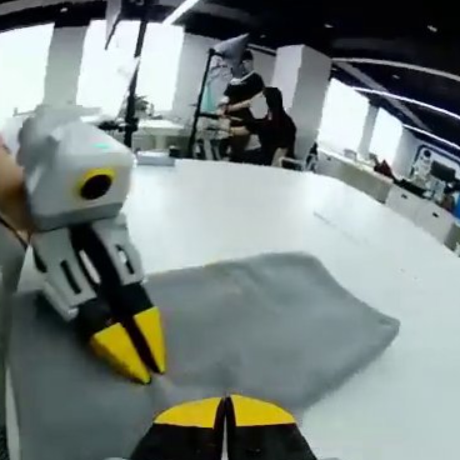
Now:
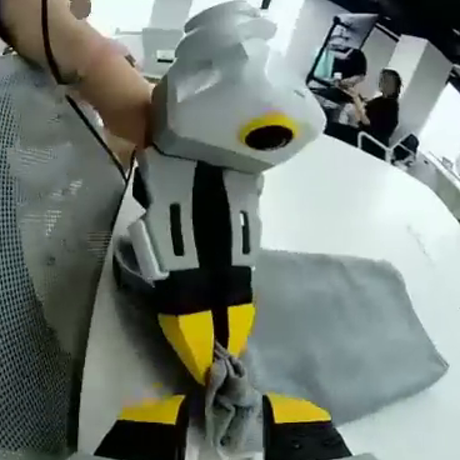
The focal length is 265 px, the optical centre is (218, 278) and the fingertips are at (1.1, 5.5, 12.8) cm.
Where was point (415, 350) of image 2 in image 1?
[354, 318]
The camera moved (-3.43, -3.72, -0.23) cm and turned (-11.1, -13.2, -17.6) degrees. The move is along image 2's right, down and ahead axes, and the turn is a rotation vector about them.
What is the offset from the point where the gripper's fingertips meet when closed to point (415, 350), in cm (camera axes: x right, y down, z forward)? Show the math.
Same point in image 1: (354, 318)
Lens distortion: too large to triangulate
Depth ≈ 24.5 cm
Right of the camera ≈ 23.8 cm
Down from the camera ≈ 8.8 cm
From the fingertips = (right, down, depth) − fingertips = (23.8, 8.8, 24.5) − (1.1, 5.5, 12.8) = (22.7, 3.3, 11.7) cm
Would the fingertips close on that exact spot? no
